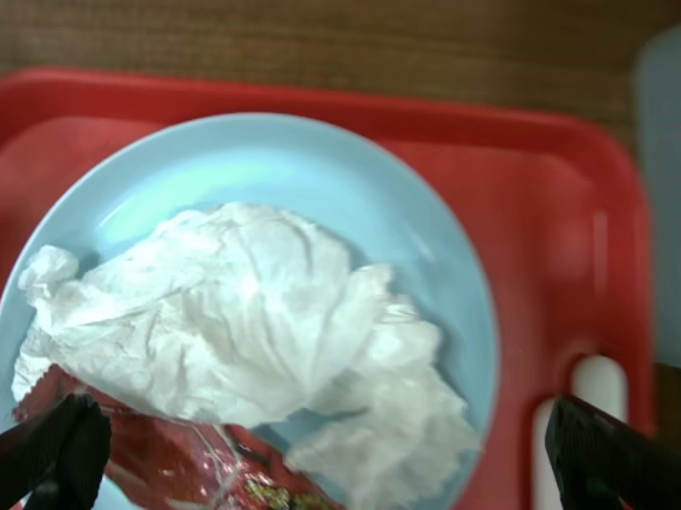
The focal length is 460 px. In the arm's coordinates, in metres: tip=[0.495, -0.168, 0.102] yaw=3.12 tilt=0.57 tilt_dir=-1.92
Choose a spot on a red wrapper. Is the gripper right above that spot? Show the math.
Red wrapper: pixel (179, 461)
Where the gripper would land: (280, 359)
Error right in the picture ≈ -0.036 m
Error up in the picture ≈ -0.033 m
Picture right, in the arm's axes = (cos(yaw), sin(yaw)) = (cos(3.12), sin(3.12)) = (-1.000, 0.022)
Picture up, in the arm's axes = (-sin(yaw), cos(yaw)) = (-0.022, -1.000)
Move = error right × picture right + error up × picture up = -0.036 × (-1.000, 0.022) + (-0.033) × (-0.022, -1.000) = (0.037, 0.032) m
Target = tip + move = (0.495, -0.168) + (0.037, 0.032) = (0.532, -0.136) m
Distance to move = √(0.037² + 0.032²) = 0.049 m
Lined up (within 0.02 m)? 0.049 ≥ 0.02, so no
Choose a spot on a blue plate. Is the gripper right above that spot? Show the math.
Blue plate: pixel (230, 157)
Where the gripper would land: (280, 359)
Error right in the picture ≈ -0.022 m
Error up in the picture ≈ 0.083 m
Picture right, in the arm's axes = (cos(yaw), sin(yaw)) = (cos(3.12), sin(3.12)) = (-1.000, 0.022)
Picture up, in the arm's axes = (-sin(yaw), cos(yaw)) = (-0.022, -1.000)
Move = error right × picture right + error up × picture up = -0.022 × (-1.000, 0.022) + 0.083 × (-0.022, -1.000) = (0.020, -0.083) m
Target = tip + move = (0.495, -0.168) + (0.020, -0.083) = (0.515, -0.251) m
Distance to move = √(0.020² + (-0.083)²) = 0.085 m
Lined up (within 0.02 m)? 0.085 ≥ 0.02, so no
